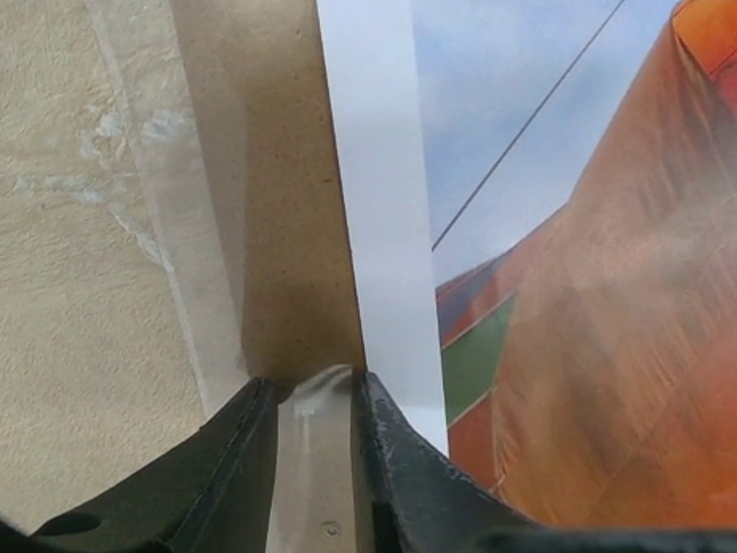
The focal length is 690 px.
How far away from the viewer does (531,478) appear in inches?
6.45

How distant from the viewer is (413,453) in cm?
9.9

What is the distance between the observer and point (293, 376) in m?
0.15

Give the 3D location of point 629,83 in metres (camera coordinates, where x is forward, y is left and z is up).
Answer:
(0.125, -0.047, 0.035)

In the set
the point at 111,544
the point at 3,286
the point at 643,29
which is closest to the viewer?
the point at 111,544

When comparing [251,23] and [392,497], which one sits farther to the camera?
[251,23]

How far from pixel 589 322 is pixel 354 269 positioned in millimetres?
50

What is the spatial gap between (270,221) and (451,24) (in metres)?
0.05

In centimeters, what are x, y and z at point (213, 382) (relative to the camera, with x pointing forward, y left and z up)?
(15.5, 3.5, -2.4)

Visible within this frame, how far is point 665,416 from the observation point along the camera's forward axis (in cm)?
15.4

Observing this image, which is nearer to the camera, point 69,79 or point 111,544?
point 111,544

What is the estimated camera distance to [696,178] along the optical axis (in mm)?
132

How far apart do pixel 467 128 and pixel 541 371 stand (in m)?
0.06

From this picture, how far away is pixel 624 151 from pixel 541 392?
0.06m

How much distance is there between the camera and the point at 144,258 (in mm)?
143

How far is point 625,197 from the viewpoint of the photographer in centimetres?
13.4

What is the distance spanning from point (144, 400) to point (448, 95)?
0.315 feet

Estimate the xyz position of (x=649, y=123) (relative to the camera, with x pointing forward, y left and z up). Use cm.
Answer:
(12.8, -5.2, 2.8)

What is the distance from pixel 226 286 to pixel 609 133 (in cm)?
8.2

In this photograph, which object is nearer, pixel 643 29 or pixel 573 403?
pixel 643 29

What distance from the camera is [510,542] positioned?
3.3 centimetres

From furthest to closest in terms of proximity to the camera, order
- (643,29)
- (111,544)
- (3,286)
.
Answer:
(3,286) → (643,29) → (111,544)

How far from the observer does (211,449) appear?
3.87 inches
